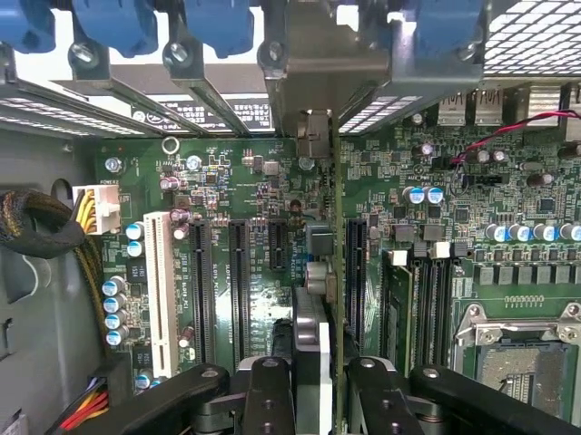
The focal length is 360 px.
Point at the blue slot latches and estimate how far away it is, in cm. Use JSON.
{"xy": [118, 23], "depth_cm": 6.4}
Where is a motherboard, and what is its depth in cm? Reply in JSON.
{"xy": [236, 190], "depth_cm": 18.7}
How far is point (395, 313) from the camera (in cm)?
18.5
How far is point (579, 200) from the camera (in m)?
0.190
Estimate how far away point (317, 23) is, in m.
0.073
